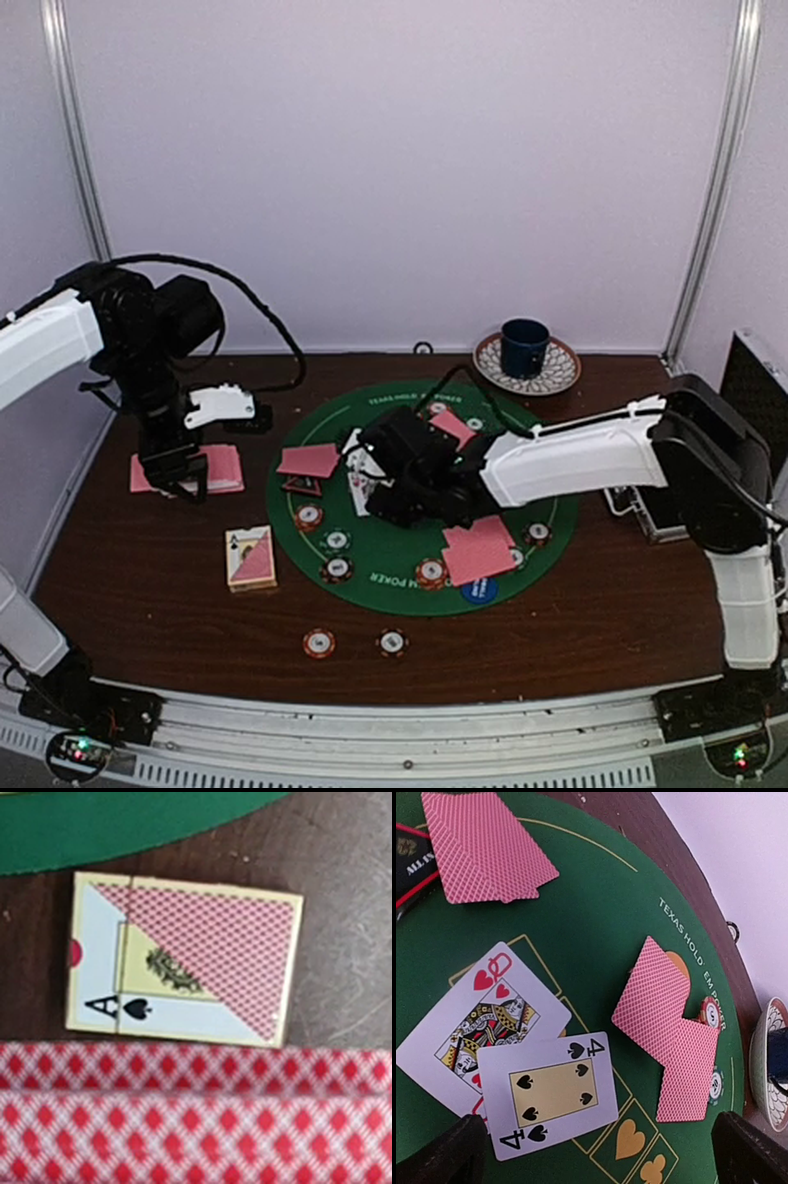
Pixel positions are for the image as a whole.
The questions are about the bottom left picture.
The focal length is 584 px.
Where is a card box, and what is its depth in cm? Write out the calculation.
Position in the image: (184, 959)
Edges: (70, 951), (291, 971)
Span in pixels = √((291 − 70)² + (971 − 951)²) = 222 px
Physical span ≈ 8.9 cm
Distance = focal length × physical span ÷ span in pixels = 584 × 8.9 ÷ 222 = 23.4 cm
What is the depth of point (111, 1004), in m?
0.237
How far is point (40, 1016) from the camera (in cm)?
26.1
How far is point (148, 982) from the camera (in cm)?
23.4
